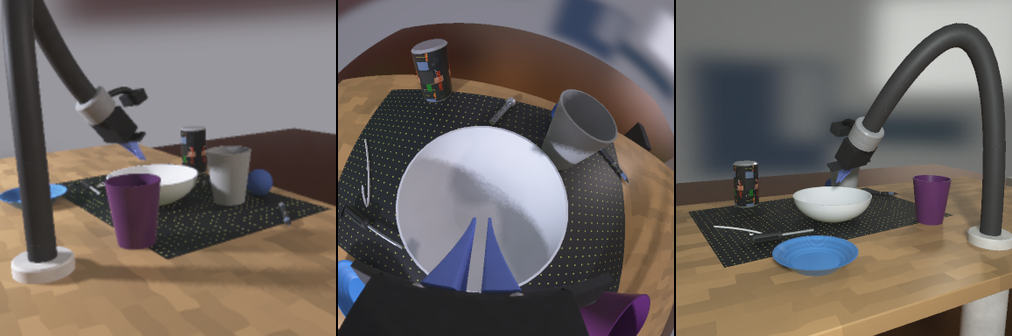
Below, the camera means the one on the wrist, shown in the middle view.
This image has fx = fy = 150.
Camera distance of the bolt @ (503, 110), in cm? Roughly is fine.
27 cm.
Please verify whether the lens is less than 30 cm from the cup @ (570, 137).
Yes.
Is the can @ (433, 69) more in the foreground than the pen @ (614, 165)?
Yes.
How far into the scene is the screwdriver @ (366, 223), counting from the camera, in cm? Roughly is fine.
14 cm.
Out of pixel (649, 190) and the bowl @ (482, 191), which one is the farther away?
Pixel (649, 190).
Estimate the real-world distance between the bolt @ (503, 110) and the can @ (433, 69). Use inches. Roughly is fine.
6 in.
